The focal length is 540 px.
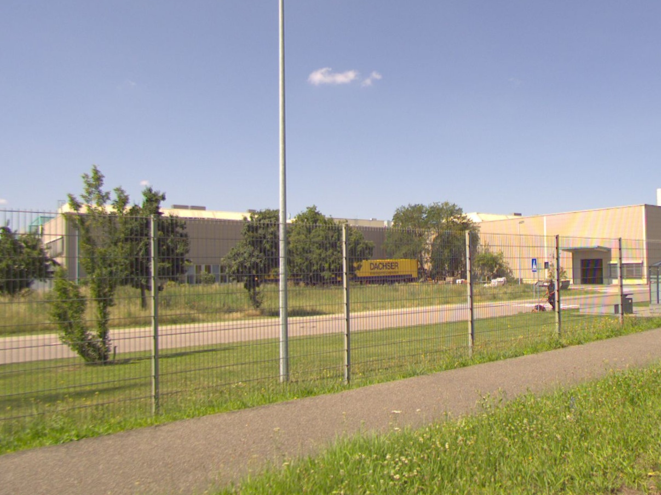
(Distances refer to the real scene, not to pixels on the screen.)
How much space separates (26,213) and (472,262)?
20.4ft

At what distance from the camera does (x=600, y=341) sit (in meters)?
9.47

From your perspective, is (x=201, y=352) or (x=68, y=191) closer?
(x=68, y=191)

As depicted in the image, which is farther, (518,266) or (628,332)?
(628,332)

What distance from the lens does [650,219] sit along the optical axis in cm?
6800

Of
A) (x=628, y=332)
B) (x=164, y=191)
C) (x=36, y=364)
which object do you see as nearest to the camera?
(x=628, y=332)

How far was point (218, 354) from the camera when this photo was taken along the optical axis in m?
13.9

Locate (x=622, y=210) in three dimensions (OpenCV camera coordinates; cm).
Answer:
(3956, -488, 7037)

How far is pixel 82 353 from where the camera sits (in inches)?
529

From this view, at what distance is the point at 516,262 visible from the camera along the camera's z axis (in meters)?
9.37

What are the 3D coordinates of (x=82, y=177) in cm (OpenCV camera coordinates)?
(-609, -166, 1408)

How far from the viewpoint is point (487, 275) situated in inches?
352

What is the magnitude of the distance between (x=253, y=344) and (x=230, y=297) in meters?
23.6

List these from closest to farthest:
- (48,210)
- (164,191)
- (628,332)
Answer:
(48,210) < (628,332) < (164,191)

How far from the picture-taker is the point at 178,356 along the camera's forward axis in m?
13.8

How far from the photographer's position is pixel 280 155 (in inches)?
392

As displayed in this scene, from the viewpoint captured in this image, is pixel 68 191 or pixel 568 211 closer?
pixel 68 191

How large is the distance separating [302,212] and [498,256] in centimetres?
5322

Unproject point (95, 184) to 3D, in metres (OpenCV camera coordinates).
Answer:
(-5.82, -1.51, 14.14)

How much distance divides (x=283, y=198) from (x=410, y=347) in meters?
6.16

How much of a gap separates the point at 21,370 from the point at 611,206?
74.9 meters

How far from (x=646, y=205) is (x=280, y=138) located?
7152cm

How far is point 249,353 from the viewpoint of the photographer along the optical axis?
14.1 metres
